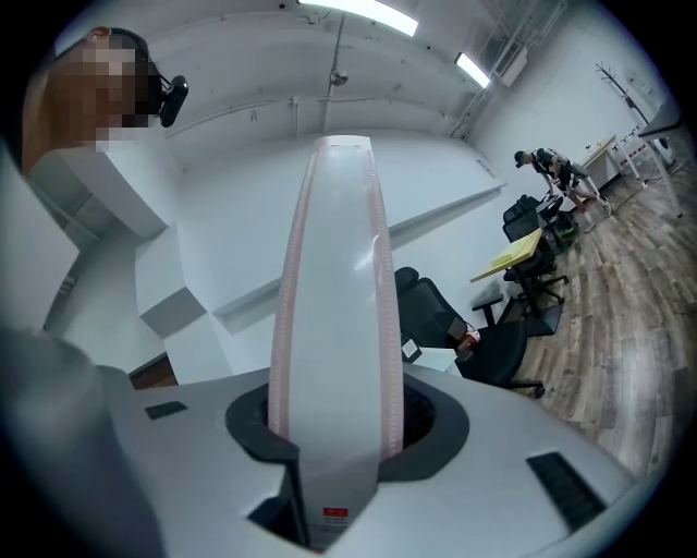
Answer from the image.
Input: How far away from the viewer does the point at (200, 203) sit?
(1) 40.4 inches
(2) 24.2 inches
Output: (1) 40.4 inches
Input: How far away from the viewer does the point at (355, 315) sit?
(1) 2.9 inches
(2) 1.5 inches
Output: (1) 2.9 inches
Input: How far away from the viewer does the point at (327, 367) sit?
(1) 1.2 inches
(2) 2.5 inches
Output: (2) 2.5 inches
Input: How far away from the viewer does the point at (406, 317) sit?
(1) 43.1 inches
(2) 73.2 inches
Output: (1) 43.1 inches
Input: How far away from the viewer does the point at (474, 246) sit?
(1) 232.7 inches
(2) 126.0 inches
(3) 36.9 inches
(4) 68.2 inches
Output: (4) 68.2 inches
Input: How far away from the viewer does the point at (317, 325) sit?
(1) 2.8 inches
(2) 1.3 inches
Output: (1) 2.8 inches
